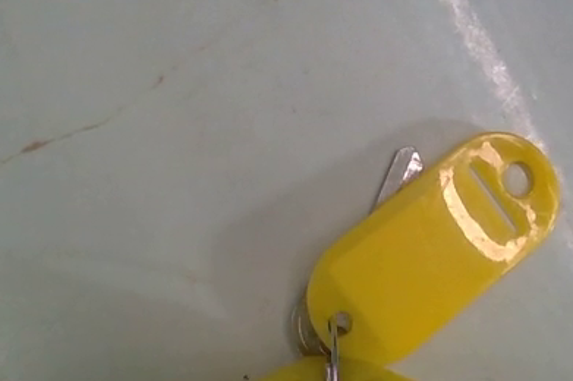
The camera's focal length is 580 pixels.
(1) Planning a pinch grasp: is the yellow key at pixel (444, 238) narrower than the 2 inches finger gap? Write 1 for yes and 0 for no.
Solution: 1
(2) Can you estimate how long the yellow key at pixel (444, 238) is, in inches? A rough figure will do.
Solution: Approximately 2 inches.
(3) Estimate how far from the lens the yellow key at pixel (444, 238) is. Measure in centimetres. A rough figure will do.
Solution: Looks like 9 centimetres.
